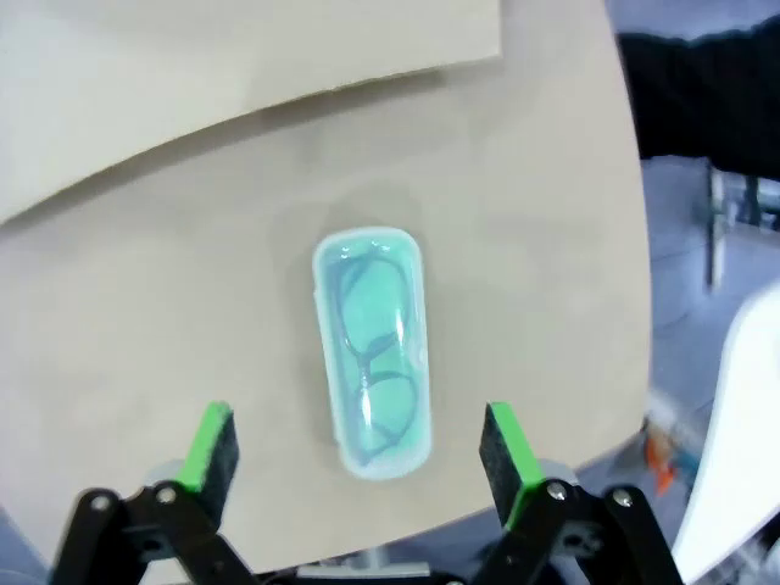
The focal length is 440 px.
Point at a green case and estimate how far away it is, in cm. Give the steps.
Position in the image: (372, 367)
Endpoints: (325, 356), (427, 350)
Size in pixels = sqrt((427 - 325)**2 + (356 - 350)**2) = 102 px
True size ~ 6.2 cm
Depth = focal length * true size / size in pixels = 440 * 6.2 / 102 = 26.7 cm
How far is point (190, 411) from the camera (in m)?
0.265
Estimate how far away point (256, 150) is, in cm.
22.7
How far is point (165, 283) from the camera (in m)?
0.237
